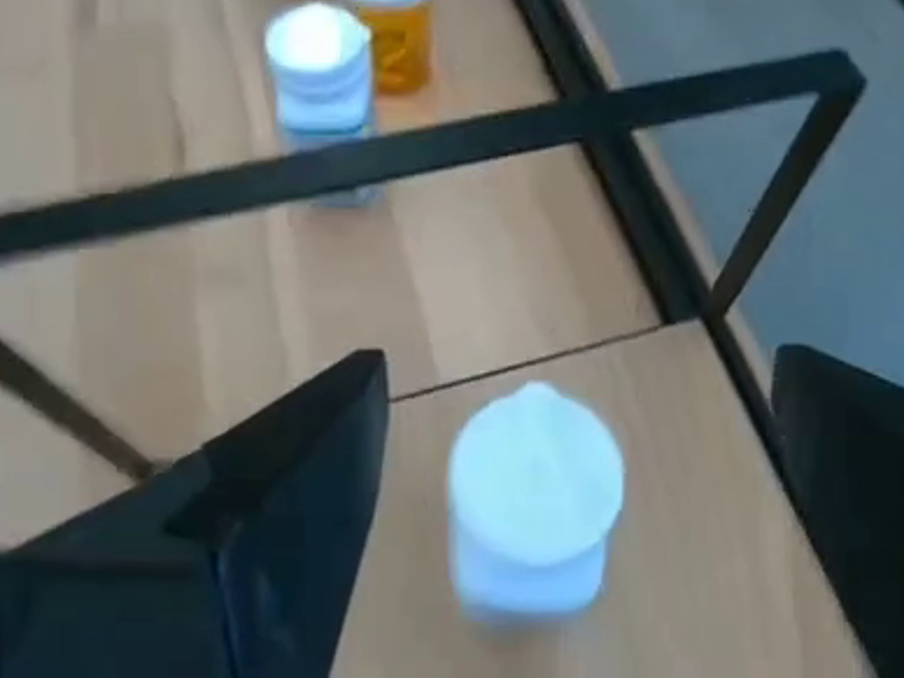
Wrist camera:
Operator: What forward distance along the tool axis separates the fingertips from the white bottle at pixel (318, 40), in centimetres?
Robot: Looks like 21.1 cm.
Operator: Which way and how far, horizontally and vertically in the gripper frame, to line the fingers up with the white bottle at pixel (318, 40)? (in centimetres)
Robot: The gripper should go 9.3 cm to the left and 3.1 cm up.
